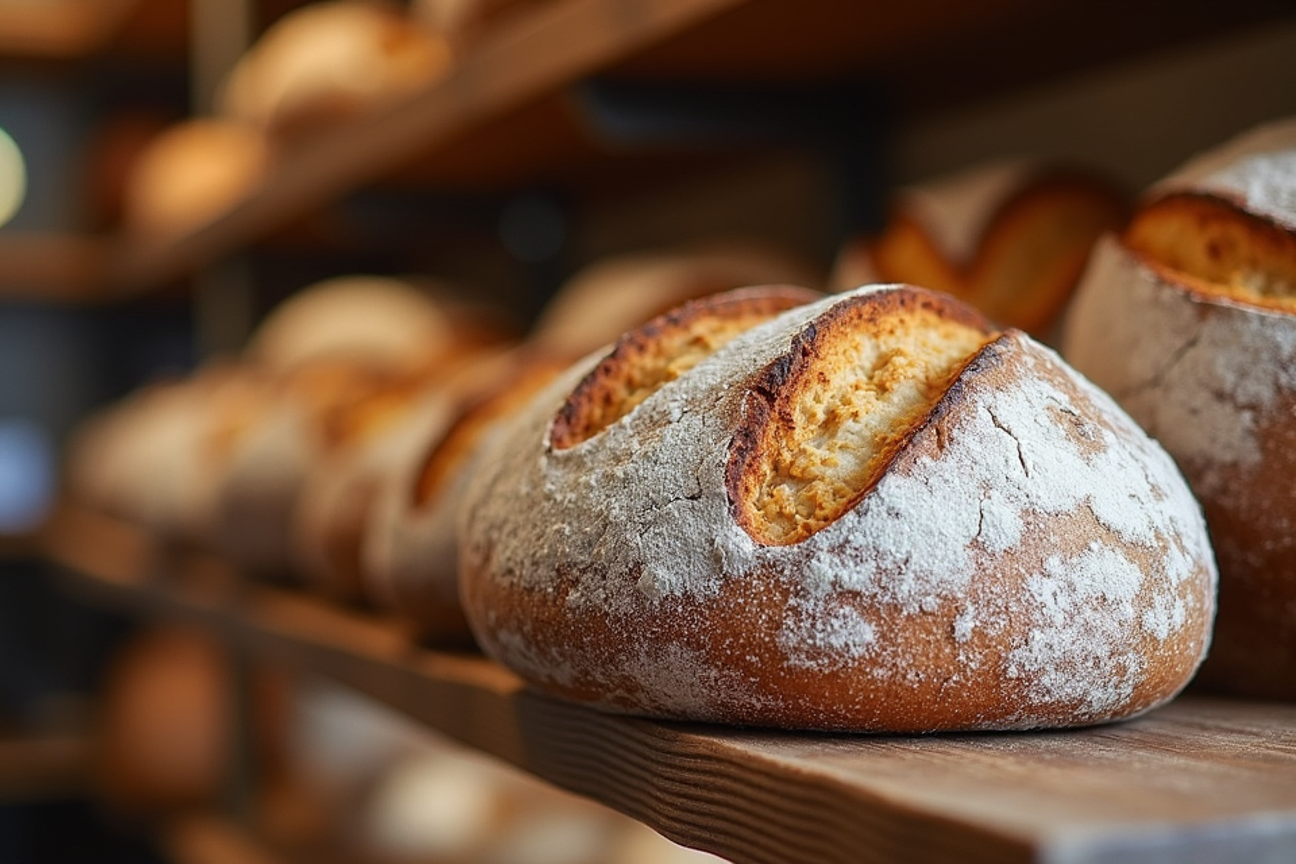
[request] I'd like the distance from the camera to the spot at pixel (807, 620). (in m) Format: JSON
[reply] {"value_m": 0.656}
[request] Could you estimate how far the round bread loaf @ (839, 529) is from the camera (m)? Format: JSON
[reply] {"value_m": 0.655}
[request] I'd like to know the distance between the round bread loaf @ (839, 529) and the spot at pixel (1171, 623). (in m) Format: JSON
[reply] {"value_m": 0.107}
